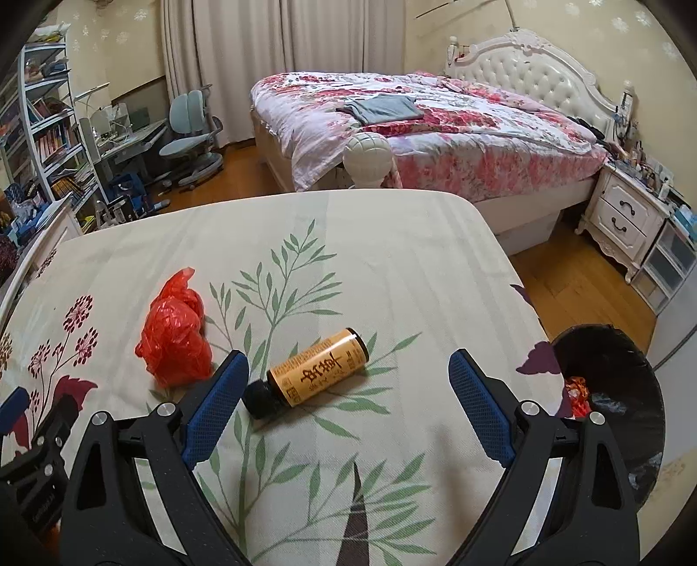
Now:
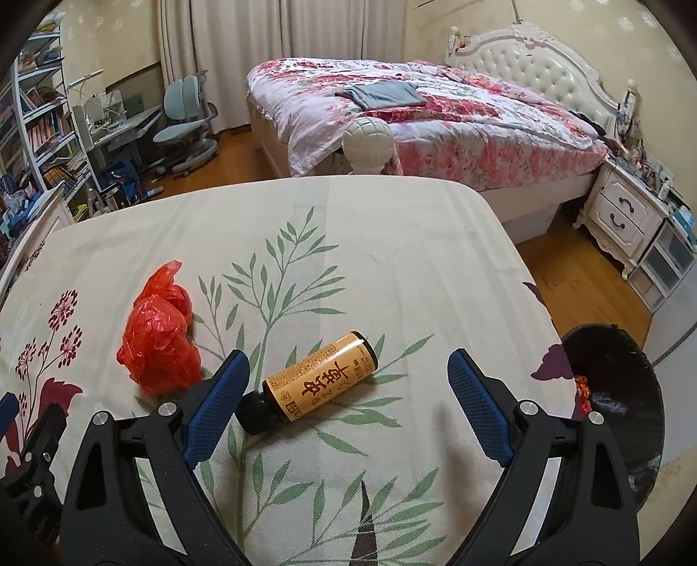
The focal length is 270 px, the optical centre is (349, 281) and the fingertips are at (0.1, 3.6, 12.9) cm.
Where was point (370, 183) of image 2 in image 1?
[366, 196]
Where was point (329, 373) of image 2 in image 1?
[325, 363]
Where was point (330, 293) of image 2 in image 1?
[328, 296]
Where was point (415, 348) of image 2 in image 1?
[405, 344]
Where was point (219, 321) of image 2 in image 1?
[228, 322]
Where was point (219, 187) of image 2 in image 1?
[225, 202]
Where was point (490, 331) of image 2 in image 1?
[476, 329]
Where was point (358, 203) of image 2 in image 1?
[355, 215]
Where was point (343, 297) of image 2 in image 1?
[340, 299]
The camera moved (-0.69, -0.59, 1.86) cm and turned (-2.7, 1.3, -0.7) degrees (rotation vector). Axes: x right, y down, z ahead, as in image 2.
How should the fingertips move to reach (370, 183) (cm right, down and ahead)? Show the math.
In image 1: (366, 196)
Lens distortion: small
Corrected for the turn = (366, 196) rotated by (2.7, -1.3, 0.7) degrees = (361, 182)
Disparity in x = 361 - 370 = -9 px, too small to triangulate
Depth by eye: about 26.1 cm
Right of the camera: about 2.2 cm
Down from the camera: about -9.9 cm
Offset = (right, down, depth) - fingertips = (2.2, -9.9, 26.1) - (0.1, 3.6, 12.9) = (2.1, -13.5, 13.2) cm
Between the fingers? no
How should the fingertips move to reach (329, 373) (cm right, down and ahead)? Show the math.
In image 1: (325, 363)
Lens distortion: small
Corrected for the turn = (325, 363) rotated by (2.7, -1.3, 0.7) degrees = (318, 349)
Disparity in y = 349 - 373 = -24 px
Pixels from centre = 349 - 281 = 68 px
Depth = (focal length * move down - pixels from centre * move ahead) / disparity = (270 * (-0.59) - 68 * 1.86) / (-24) = (-159.3 - 126.48) / (-24) = -285.78 / (-24) = 11.9 cm
Right of the camera: about -0.9 cm
Down from the camera: about 4.3 cm
Offset = (right, down, depth) - fingertips = (-0.9, 4.3, 11.9) - (0.1, 3.6, 12.9) = (-1.0, 0.7, -1.0) cm
Between the fingers? yes
